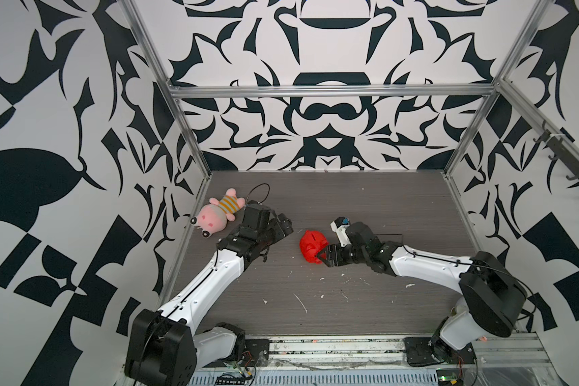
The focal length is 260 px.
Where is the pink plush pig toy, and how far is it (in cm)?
(211, 218), 96.8 cm
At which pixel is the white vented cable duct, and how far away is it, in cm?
(263, 378), 71.6 cm
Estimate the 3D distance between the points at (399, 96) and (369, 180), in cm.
40.4
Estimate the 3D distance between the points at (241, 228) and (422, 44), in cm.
81.9
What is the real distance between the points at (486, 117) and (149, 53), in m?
1.238
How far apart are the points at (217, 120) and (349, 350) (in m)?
0.975
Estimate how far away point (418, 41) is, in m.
0.829
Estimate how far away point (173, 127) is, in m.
1.007
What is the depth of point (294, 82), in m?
0.940
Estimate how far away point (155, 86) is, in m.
0.894
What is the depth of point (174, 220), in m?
1.013
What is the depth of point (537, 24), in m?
0.772
